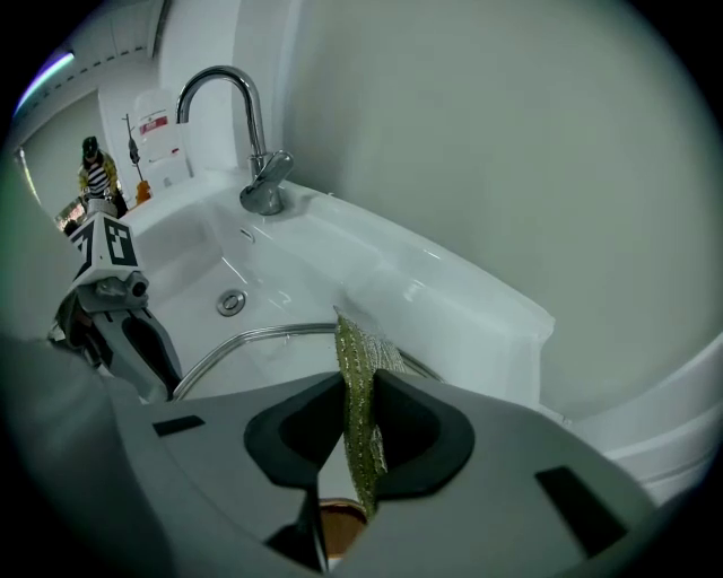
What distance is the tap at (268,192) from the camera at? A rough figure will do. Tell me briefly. The camera is 8 inches from the tap at (268,192).
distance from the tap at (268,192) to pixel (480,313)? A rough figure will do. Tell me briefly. approx 14 inches
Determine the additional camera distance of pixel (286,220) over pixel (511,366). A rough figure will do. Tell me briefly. by 4 inches
